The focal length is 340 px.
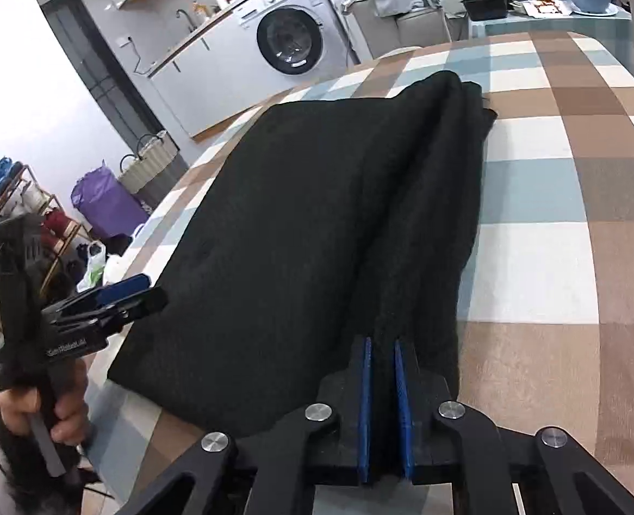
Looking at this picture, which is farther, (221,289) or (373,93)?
(373,93)

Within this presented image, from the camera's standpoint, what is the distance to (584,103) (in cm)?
20.7

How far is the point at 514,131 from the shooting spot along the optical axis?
226 millimetres

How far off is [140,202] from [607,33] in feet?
7.594

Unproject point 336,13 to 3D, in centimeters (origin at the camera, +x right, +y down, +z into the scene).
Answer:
(5.1, -157.3, 173.1)

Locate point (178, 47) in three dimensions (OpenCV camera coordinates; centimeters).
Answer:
(-136.0, -188.3, 241.6)

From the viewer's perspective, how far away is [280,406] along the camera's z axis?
0.162 metres

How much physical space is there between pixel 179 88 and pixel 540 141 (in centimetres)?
337.0

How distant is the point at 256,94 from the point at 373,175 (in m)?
2.679

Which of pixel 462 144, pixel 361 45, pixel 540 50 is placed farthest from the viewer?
pixel 361 45

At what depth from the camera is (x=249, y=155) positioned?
356mm

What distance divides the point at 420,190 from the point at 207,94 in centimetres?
309.8

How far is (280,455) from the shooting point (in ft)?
0.212

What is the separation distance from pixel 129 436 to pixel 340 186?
27.2cm

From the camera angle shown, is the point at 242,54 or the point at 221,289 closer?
the point at 221,289

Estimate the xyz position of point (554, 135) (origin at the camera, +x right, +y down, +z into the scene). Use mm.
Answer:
(182, -100, 200)

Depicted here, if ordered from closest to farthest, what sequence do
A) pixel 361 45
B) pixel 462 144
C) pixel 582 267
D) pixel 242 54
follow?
pixel 582 267, pixel 462 144, pixel 361 45, pixel 242 54

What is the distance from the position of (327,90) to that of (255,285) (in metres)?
0.441

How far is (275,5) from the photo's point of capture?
5.802ft

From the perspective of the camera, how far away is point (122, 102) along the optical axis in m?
2.634

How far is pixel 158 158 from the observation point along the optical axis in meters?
1.592

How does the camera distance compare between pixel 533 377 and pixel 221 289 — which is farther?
pixel 221 289

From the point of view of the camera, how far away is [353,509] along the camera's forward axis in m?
0.119
